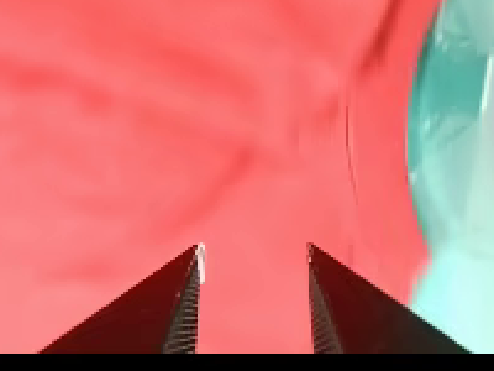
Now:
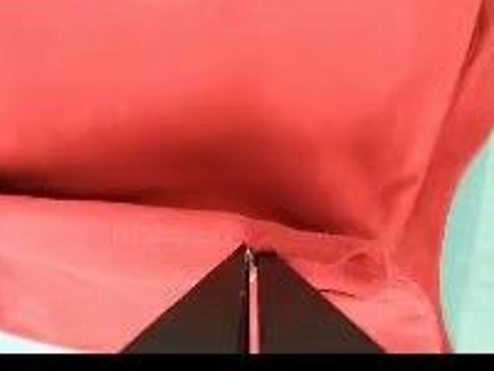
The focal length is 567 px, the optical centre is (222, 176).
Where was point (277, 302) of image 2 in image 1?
on the gripper
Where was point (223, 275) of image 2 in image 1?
on the gripper
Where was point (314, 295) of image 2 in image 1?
on the gripper
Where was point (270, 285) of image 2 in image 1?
on the gripper
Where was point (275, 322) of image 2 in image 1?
on the gripper
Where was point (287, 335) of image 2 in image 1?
on the gripper
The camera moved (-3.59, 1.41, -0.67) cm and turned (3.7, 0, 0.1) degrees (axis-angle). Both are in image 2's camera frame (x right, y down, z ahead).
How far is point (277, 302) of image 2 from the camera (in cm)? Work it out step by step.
In image 1: it moves with the camera, so can't triangulate
Estimated depth: about 12.9 cm
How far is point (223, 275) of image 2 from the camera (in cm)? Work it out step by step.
In image 1: it moves with the camera, so can't triangulate
Estimated depth: about 14.2 cm
